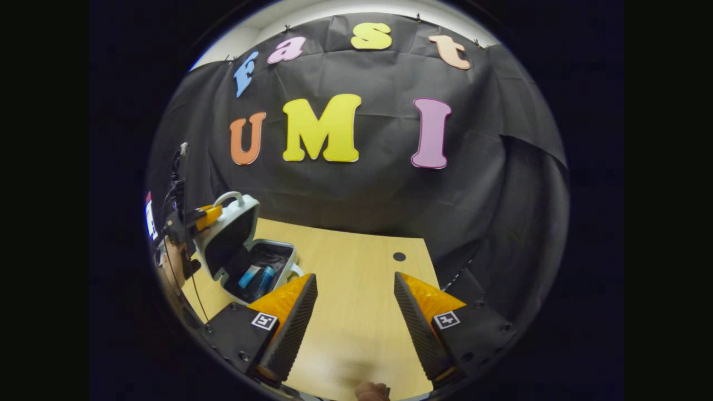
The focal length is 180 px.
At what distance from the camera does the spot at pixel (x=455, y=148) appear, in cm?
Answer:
62.2
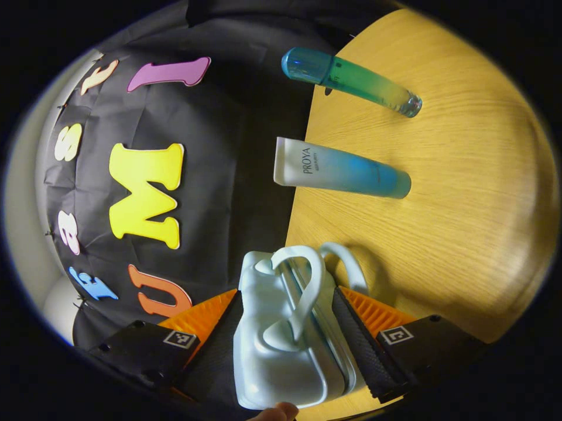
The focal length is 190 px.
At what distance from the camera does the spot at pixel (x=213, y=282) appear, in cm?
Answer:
56.0
